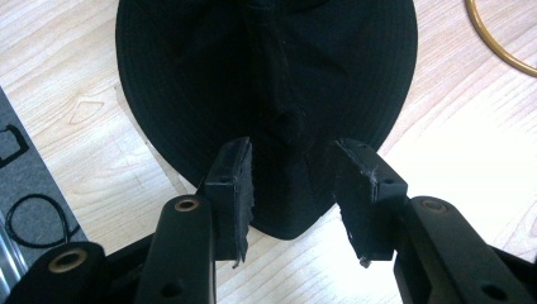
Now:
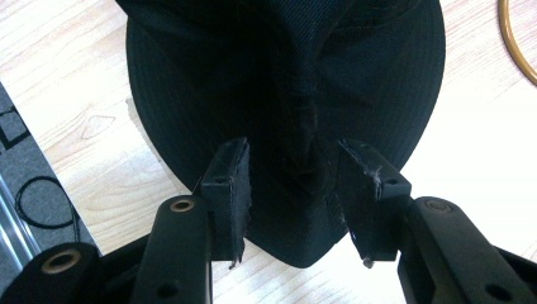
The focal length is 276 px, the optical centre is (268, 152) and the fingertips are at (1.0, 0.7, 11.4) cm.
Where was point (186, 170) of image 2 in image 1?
[174, 151]
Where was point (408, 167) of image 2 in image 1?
[385, 147]
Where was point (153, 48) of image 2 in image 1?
[141, 36]
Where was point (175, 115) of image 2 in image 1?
[162, 97]
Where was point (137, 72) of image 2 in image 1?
[125, 59]
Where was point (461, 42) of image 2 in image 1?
[432, 24]
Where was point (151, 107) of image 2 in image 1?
[138, 90]
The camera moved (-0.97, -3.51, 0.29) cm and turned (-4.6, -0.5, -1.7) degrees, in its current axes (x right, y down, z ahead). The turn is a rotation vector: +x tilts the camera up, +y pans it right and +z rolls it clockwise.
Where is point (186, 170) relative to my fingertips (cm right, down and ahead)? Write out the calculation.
In image 1: (174, 151)
Lens distortion: small
With the camera's turn undone = (174, 151) rotated by (4.6, 0.5, 1.7) degrees = (177, 126)
Shift in y = 126 − 170 = -44 px
Pixels from centre = 126 − 152 = -26 px
Depth = (focal length × move down − pixels from centre × move ahead) ÷ shift = (276 × (-3.51) − (-26) × 0.29) ÷ (-44) = (-968.76 − (-7.54)) ÷ (-44) = -961.22 ÷ (-44) = 21.8 cm
Right of the camera = (x − centre x) × depth ÷ focal length = (186 − 268) × 21.8 ÷ 276 = -6.5 cm
Down from the camera = (y − centre y) × depth ÷ focal length = (170 − 152) × 21.8 ÷ 276 = 1.4 cm
Offset = (right, down, depth) − fingertips = (-6.5, 1.4, 21.8) − (1.0, 0.7, 11.4) = (-7.5, 0.7, 10.4) cm
If I closed now, would that point be between the fingertips? no
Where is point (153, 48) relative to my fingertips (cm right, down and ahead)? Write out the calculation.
In image 1: (141, 36)
Lens distortion: small
With the camera's turn undone = (141, 36) rotated by (4.6, 0.5, 1.7) degrees = (143, 6)
Shift in y = 6 − 48 = -42 px
Pixels from centre = 6 − 152 = -146 px
Depth = (focal length × move down − pixels from centre × move ahead) ÷ shift = (276 × (-3.51) − (-146) × 0.29) ÷ (-42) = (-968.76 − (-42.34)) ÷ (-42) = -926.42 ÷ (-42) = 22.1 cm
Right of the camera = (x − centre x) × depth ÷ focal length = (153 − 268) × 22.1 ÷ 276 = -9.2 cm
Down from the camera = (y − centre y) × depth ÷ focal length = (48 − 152) × 22.1 ÷ 276 = -8.3 cm
Offset = (right, down, depth) − fingertips = (-9.2, -8.3, 22.1) − (1.0, 0.7, 11.4) = (-10.2, -9.0, 10.7) cm
If I closed now, would that point be between the fingertips? no
